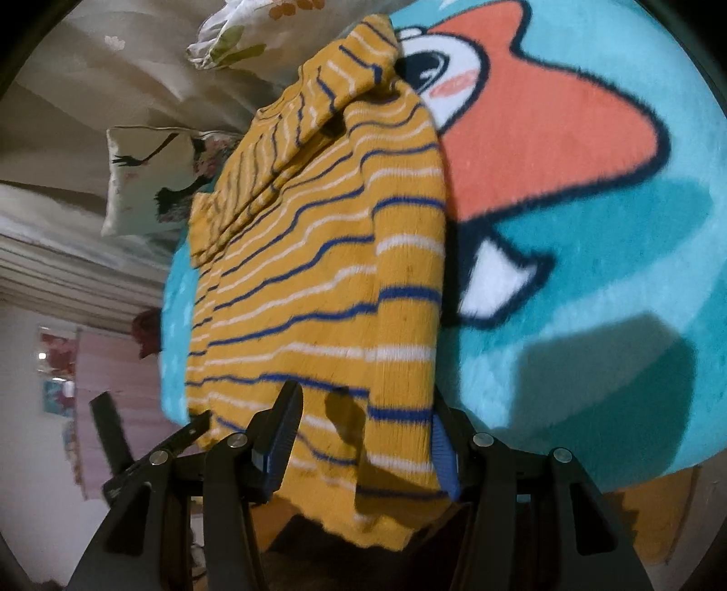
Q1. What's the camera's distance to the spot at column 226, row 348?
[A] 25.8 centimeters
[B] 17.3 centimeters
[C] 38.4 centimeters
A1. A

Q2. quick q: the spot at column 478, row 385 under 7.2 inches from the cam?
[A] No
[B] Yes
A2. B

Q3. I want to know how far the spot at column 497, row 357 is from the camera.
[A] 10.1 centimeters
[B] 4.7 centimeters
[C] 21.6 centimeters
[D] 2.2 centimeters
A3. A

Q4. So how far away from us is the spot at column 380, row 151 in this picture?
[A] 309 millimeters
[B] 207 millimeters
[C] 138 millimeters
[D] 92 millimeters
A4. C

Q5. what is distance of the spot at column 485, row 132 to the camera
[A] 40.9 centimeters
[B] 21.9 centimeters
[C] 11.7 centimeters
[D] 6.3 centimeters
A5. C

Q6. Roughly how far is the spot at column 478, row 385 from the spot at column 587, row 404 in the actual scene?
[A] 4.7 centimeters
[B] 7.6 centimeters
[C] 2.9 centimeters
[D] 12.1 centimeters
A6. A

